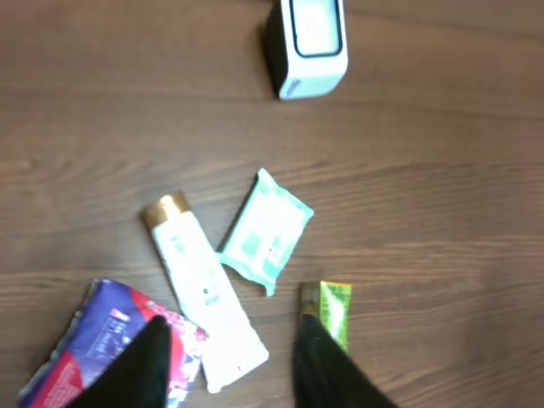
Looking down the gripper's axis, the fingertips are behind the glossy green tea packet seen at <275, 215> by 0.325 m.
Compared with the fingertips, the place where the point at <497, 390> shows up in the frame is lower.
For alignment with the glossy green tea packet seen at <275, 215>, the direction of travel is right.
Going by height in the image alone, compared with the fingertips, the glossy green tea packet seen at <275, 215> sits higher.
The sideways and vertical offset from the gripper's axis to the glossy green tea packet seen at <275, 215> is 0.061 m right and 0.136 m down.
